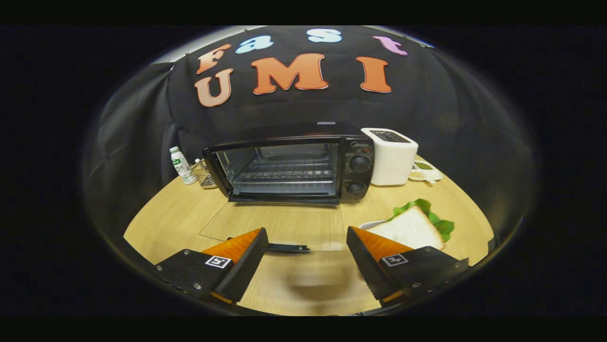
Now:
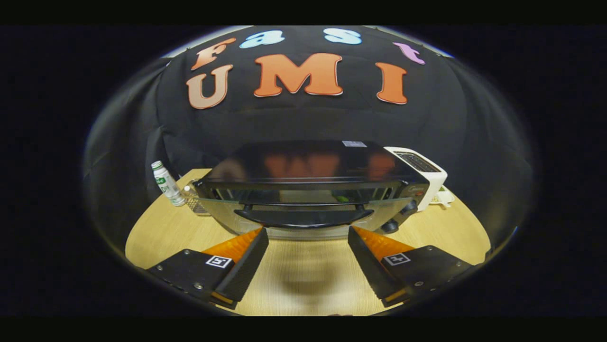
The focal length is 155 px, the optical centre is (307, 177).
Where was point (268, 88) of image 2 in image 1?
[264, 86]
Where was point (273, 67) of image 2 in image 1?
[267, 68]
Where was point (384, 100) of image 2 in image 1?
[369, 90]
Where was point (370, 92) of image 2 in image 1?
[354, 84]
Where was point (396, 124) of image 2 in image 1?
[383, 110]
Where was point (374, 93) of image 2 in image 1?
[358, 85]
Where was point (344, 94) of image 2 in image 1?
[329, 87]
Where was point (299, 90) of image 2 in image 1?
[290, 87]
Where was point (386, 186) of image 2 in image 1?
[331, 143]
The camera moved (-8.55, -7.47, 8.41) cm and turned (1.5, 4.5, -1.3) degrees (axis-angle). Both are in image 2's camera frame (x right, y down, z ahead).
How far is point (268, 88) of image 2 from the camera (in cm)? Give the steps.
Match in image 1: (264, 86)
Lens distortion: too large to triangulate
Estimated depth ≈ 57.1 cm
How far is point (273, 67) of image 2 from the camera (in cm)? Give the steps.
Match in image 1: (267, 68)
Lens distortion: too large to triangulate
Estimated depth ≈ 50.7 cm
